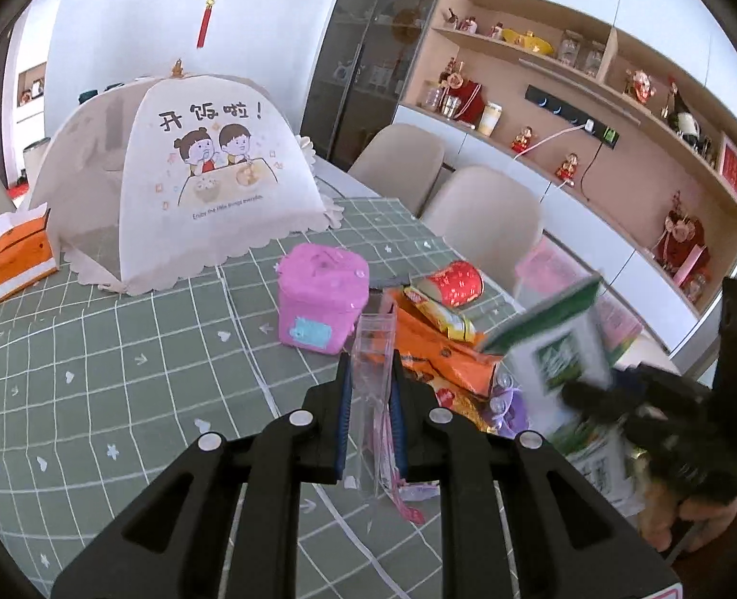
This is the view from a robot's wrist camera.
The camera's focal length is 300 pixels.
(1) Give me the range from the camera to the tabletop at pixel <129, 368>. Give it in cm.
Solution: 22.1
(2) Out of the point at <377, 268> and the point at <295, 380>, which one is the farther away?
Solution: point at <377, 268>
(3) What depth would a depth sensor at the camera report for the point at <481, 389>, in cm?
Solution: 28.9
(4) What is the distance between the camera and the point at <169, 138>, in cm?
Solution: 28.2
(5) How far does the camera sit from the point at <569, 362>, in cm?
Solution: 12.6
